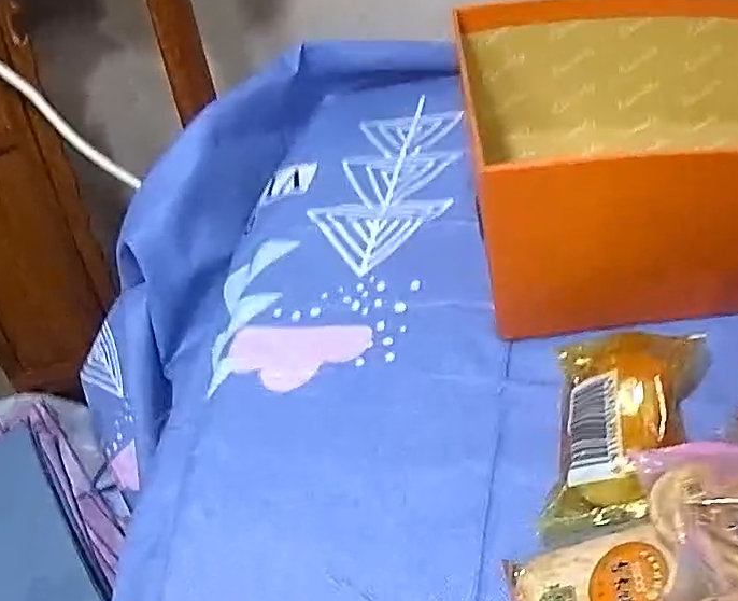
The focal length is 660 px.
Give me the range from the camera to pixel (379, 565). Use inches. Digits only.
11.3
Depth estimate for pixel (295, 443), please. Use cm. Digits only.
34.9
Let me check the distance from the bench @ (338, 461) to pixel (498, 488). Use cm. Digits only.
8.5
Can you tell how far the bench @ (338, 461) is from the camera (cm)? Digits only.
33.4
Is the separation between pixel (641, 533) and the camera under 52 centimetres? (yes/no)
yes
